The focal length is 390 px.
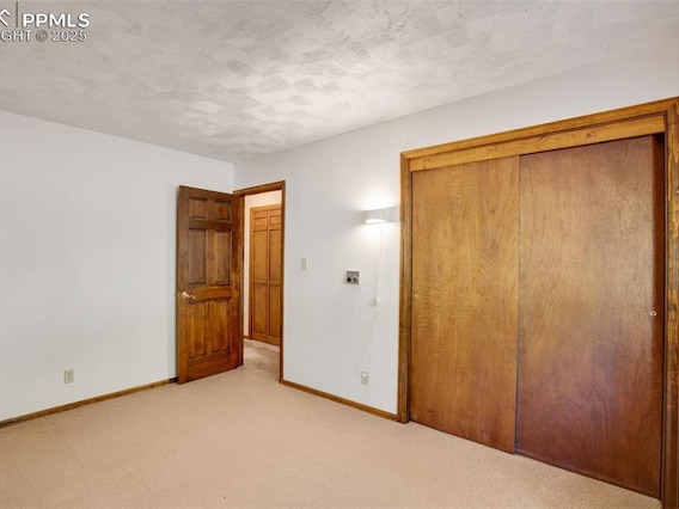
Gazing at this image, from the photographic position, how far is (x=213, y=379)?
413cm

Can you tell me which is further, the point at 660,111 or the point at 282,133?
the point at 282,133

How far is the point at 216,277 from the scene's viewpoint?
432 cm

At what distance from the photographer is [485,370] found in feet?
9.23

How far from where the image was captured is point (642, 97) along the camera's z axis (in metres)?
2.22

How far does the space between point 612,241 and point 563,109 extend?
86 centimetres

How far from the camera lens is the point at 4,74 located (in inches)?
90.6

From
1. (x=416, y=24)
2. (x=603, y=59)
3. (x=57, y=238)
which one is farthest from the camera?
(x=57, y=238)

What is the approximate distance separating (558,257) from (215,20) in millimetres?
2412

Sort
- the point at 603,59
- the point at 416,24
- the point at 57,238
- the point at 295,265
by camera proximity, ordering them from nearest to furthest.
1. the point at 416,24
2. the point at 603,59
3. the point at 57,238
4. the point at 295,265

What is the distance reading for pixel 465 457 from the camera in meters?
2.64

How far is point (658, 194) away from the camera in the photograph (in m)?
2.25

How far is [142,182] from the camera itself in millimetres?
3781

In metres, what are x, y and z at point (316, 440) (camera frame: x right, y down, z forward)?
(-0.17, 1.36, 2.82)

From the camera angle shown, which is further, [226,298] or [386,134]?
[226,298]

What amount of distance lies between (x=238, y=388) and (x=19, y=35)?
3.21m

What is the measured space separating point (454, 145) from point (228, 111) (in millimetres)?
1739

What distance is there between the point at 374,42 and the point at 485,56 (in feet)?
2.20

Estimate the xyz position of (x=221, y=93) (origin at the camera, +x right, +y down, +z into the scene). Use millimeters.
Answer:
(-819, -1114, 2646)

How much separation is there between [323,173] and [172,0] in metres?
2.17

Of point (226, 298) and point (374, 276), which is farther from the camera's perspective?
point (226, 298)

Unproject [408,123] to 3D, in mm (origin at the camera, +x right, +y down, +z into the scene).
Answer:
(549, -1056, 3147)

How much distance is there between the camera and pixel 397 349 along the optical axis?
3.18m
